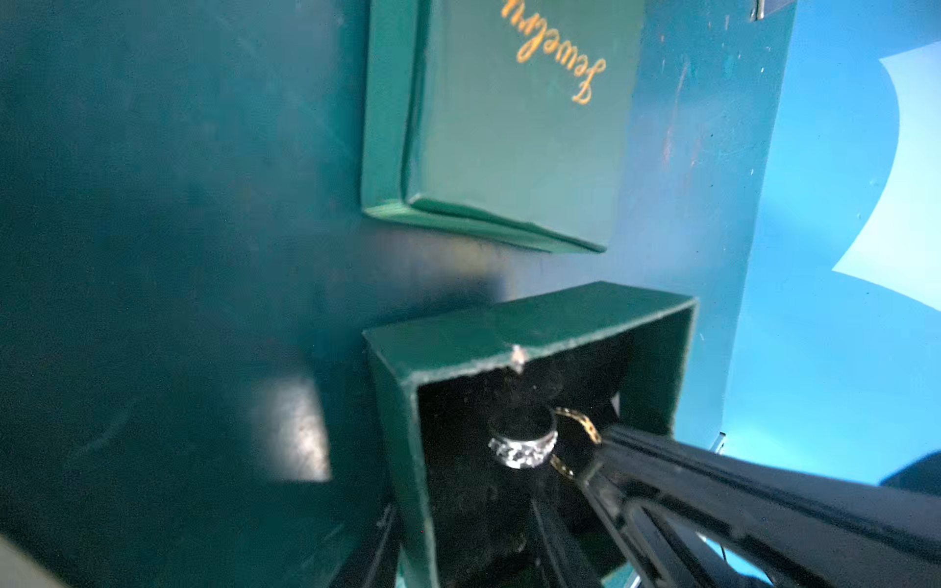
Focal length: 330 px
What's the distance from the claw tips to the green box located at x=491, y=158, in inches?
3.3 inches
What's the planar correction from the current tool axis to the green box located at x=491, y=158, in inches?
right 0.2 inches; up 3.3 inches
